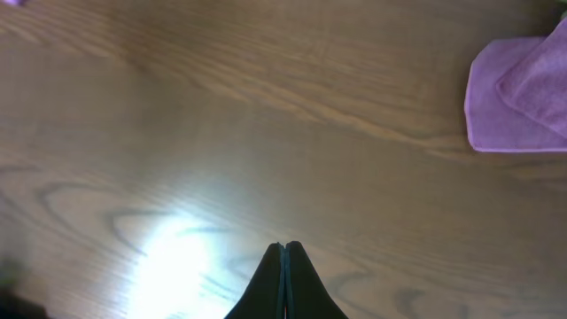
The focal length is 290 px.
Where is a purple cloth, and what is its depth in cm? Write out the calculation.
Pixel: (516, 97)
Edges: (516, 39), (516, 151)
Apparent span = 151 - 39 = 112 px
True span ≈ 14.9 cm
Distance = focal length × true span / apparent span = 290 × 14.9 / 112 = 38.6 cm
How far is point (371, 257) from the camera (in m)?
0.39
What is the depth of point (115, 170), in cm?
41.7
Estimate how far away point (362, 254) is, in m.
0.39
